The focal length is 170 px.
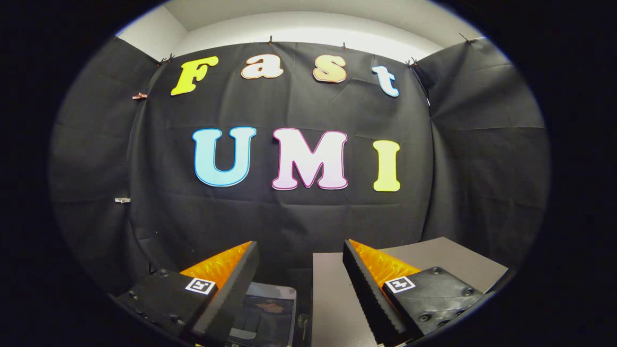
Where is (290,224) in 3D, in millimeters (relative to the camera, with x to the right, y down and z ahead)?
(-75, 251, 708)

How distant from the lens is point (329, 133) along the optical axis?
784 millimetres

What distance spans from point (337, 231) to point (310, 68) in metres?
0.994

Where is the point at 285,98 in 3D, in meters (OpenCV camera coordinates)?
(-0.108, -0.425, 0.776)

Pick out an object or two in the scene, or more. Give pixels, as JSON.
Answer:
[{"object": "plain matte grey board", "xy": [435, 258]}, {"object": "washing machine", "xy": [269, 317]}]

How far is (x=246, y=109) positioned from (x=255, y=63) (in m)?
0.375

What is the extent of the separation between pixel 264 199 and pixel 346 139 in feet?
1.601

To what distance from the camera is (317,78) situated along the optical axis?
816 millimetres

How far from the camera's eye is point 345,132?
801mm

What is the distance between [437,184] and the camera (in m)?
0.809

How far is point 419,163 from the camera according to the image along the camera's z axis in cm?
83.0

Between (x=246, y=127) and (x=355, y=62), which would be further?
(x=355, y=62)

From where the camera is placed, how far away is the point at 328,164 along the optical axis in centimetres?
76.6

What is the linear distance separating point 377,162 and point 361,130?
0.655ft

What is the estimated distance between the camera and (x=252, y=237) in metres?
0.677

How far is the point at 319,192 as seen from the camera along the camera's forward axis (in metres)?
0.745
